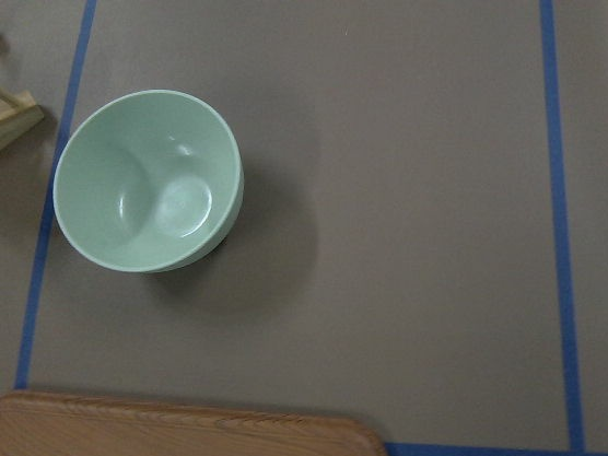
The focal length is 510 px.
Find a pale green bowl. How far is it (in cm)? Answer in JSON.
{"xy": [149, 179], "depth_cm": 39.6}
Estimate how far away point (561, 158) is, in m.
0.374
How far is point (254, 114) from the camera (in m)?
0.413
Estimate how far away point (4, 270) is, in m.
0.404
